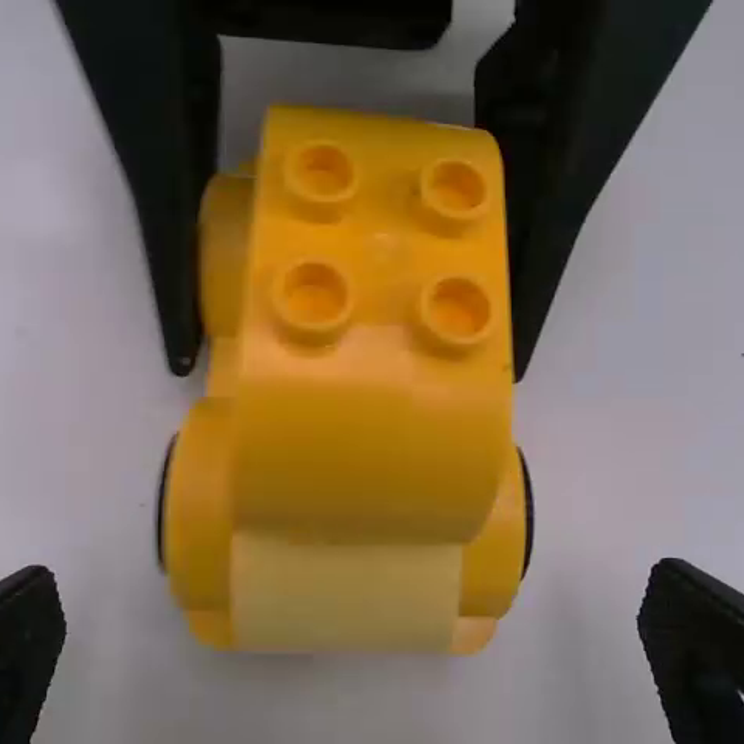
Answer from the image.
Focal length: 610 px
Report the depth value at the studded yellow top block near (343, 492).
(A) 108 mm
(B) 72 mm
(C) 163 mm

B

